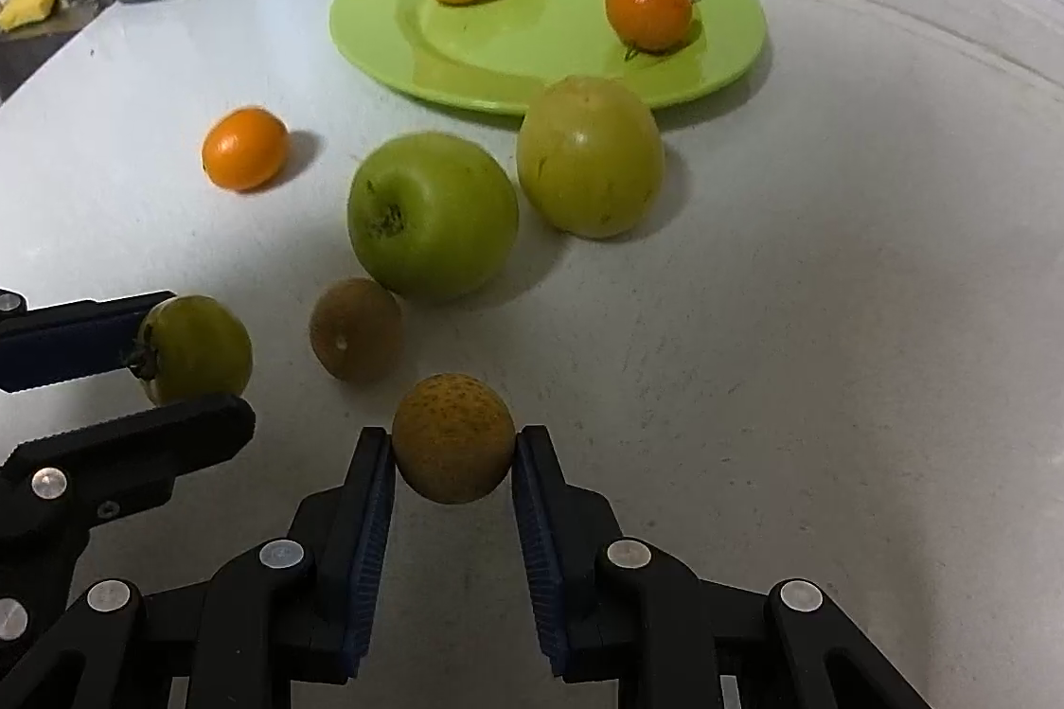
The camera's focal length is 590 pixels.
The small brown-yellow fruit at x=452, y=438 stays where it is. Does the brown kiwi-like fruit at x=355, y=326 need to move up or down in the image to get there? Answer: Down.
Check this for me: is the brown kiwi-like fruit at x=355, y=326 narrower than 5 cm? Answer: Yes.
